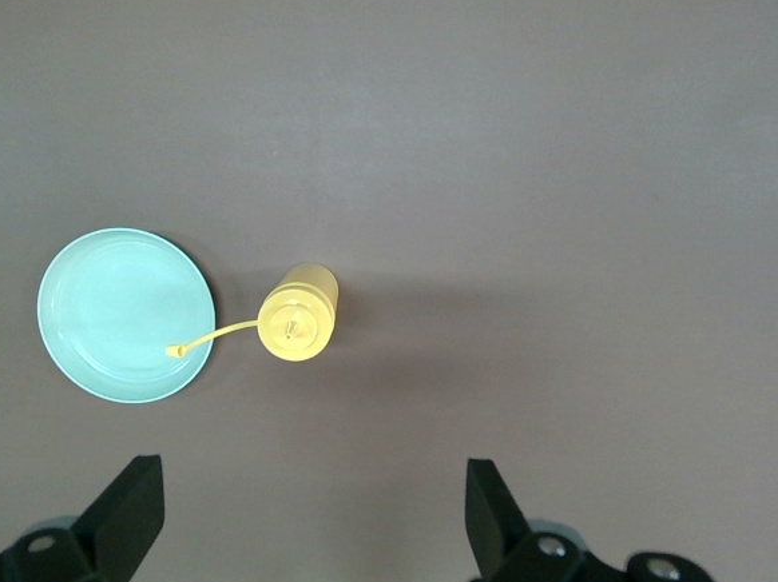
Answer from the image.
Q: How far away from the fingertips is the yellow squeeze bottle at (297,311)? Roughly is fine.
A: 26 cm, roughly.
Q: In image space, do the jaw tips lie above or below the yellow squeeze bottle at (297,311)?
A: The jaw tips appear below the yellow squeeze bottle at (297,311) in the image.
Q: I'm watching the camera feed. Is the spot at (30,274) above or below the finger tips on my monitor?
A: The spot at (30,274) appears above the finger tips in the 2D image.
